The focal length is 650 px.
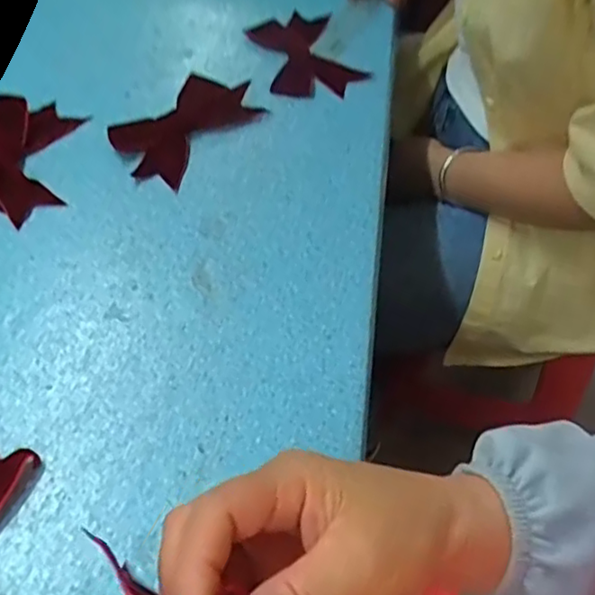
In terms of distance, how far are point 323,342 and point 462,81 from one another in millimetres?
367

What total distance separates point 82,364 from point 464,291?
37.4 centimetres

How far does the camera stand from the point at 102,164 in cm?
52.7

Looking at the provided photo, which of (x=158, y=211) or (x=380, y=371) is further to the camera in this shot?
(x=380, y=371)

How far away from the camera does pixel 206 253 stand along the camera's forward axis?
1.559 ft

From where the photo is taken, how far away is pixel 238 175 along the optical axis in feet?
1.72

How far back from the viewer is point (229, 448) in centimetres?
38.2

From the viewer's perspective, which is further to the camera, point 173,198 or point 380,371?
point 380,371

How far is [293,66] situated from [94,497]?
425 mm

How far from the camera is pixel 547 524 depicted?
27.9cm

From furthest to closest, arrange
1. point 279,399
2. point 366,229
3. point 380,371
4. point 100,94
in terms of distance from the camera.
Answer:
point 380,371, point 100,94, point 366,229, point 279,399

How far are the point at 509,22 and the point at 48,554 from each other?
47.2 centimetres

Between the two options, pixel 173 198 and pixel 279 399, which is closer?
pixel 279 399

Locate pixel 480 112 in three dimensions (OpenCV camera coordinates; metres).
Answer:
(0.181, -0.183, 0.640)

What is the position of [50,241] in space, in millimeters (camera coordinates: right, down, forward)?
(-183, -41, 481)

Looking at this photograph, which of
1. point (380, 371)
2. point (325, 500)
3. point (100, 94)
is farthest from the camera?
point (380, 371)

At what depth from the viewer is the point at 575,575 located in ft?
0.90

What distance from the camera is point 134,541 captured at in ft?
1.14

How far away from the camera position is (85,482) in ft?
1.21

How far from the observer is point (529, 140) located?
0.62m

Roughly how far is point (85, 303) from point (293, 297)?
143 millimetres

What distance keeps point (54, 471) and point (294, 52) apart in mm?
443

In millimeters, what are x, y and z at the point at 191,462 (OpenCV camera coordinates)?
(-62, 96, 378)
